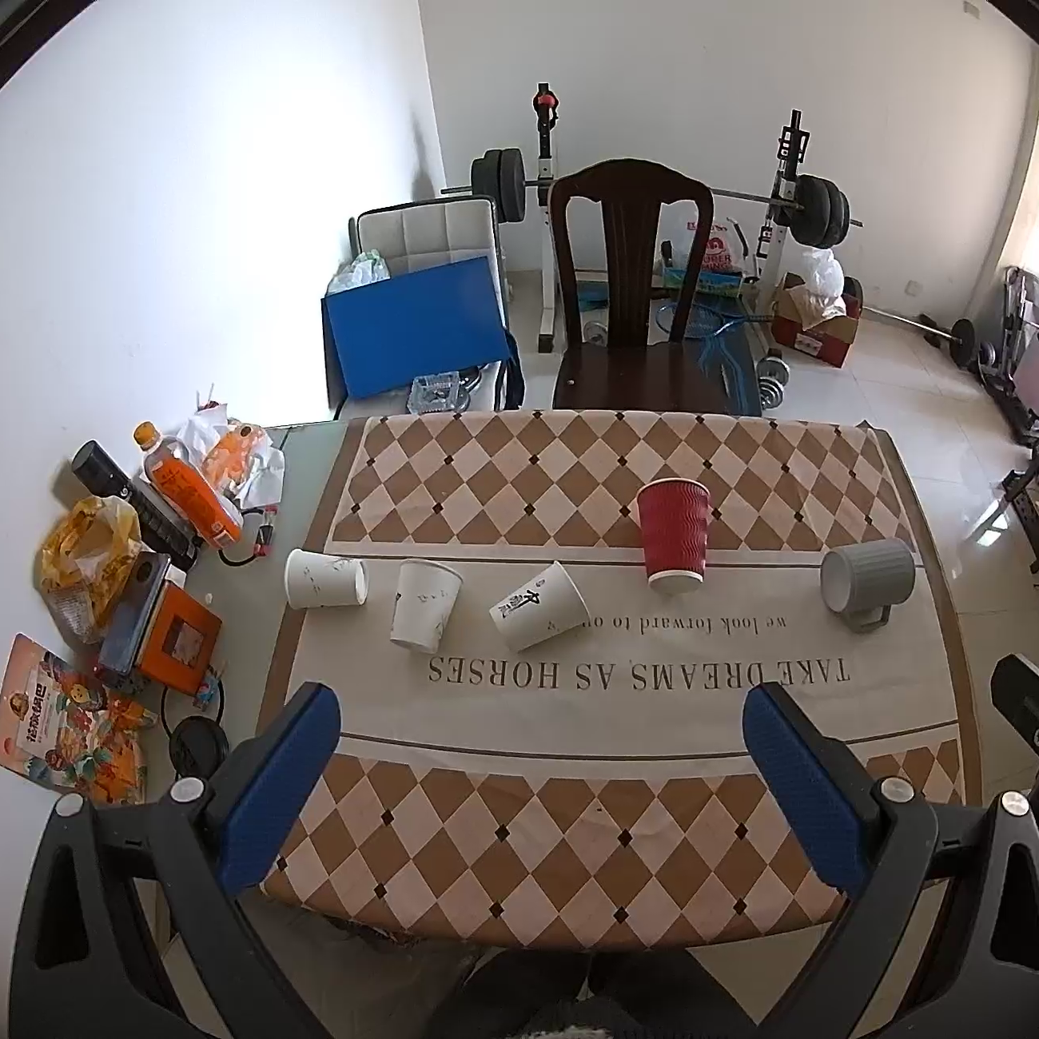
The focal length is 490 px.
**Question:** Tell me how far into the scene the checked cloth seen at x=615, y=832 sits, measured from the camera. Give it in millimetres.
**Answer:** Maybe 422 millimetres.

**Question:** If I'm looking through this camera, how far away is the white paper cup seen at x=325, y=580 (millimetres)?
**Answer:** It's roughly 533 millimetres from the lens.

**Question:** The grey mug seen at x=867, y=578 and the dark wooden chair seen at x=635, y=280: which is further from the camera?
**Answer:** The dark wooden chair sits farther back.

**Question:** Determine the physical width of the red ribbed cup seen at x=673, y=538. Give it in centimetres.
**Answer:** Something like 7.8 centimetres.

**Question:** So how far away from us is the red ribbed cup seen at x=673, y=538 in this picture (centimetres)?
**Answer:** Somewhere near 52.3 centimetres.

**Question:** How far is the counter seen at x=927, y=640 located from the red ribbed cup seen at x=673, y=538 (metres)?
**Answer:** It comes to 0.396 metres.

